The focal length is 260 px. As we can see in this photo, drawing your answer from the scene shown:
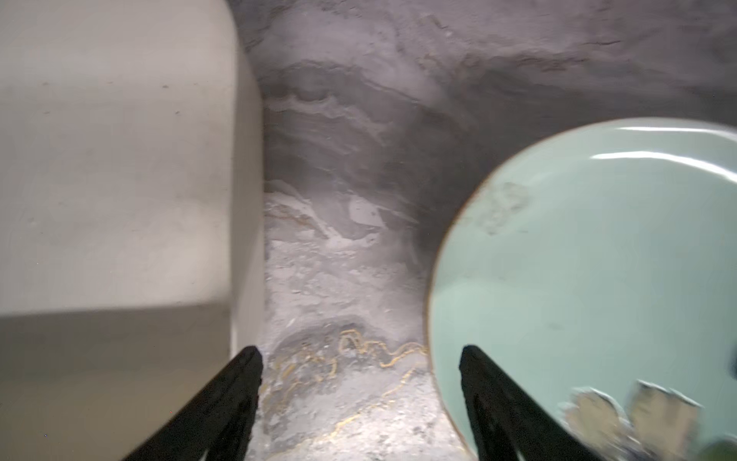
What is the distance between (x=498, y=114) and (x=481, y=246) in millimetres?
143

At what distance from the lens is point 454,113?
0.227m

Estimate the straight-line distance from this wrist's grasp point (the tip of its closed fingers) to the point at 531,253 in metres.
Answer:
0.114

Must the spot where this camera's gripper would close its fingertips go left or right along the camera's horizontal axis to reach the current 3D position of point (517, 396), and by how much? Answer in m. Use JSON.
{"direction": "right", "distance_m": 0.042}

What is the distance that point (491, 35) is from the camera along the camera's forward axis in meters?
0.236

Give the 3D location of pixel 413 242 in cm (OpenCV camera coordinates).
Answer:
(4.1, 1.9, 21.4)

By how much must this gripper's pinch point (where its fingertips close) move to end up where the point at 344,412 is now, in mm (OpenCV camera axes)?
(-14, 90, 106)

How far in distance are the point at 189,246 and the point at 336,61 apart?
187 mm

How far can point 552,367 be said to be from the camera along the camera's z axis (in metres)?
0.144

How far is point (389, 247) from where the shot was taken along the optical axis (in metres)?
0.213

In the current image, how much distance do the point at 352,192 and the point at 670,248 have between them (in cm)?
19.1

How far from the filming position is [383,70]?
0.226 meters

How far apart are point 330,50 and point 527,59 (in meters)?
0.180

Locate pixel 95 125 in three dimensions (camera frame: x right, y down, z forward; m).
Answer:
(-0.214, -0.069, 0.205)

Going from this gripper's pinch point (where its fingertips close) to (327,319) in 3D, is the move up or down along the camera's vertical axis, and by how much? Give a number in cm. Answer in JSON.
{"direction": "down", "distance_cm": 2.4}

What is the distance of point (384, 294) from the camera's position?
20.9 centimetres

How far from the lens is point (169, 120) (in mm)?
209

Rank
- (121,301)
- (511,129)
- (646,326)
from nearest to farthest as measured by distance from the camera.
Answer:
1. (646,326)
2. (121,301)
3. (511,129)

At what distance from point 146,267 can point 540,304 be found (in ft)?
0.892

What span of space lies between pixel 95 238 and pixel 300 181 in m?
0.160

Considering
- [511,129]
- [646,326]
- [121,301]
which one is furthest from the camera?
[511,129]

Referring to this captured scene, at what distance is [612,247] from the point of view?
14.2cm

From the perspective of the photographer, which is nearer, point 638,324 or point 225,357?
point 638,324

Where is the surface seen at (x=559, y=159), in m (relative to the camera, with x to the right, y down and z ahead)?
(0.105, -0.029, 0.138)

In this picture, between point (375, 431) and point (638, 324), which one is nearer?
point (638, 324)

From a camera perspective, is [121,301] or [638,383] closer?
[638,383]

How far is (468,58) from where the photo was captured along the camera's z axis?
23.3 cm
